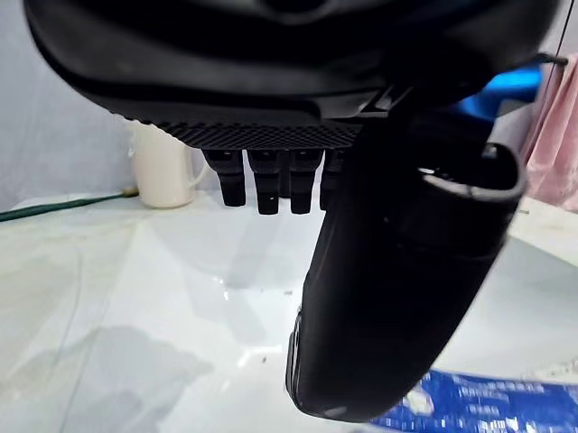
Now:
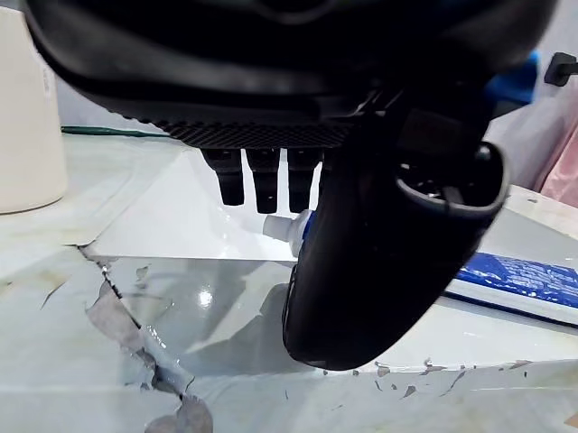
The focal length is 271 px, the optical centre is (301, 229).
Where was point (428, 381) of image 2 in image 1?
out of view
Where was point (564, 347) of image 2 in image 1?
out of view
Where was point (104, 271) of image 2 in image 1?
out of view
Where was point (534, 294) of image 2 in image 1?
out of view
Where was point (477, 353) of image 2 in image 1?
out of view
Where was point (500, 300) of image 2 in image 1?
out of view
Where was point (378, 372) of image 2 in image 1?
out of view
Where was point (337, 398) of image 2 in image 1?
out of view
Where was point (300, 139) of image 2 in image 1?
on the gripper
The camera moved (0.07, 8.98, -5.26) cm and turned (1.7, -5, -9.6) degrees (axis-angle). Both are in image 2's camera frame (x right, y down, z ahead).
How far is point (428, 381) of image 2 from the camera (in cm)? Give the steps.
In image 1: out of view, so can't triangulate
Estimated depth ≈ 11.0 cm
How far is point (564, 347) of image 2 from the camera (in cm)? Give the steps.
In image 1: out of view, so can't triangulate
Estimated depth ≈ 12.9 cm
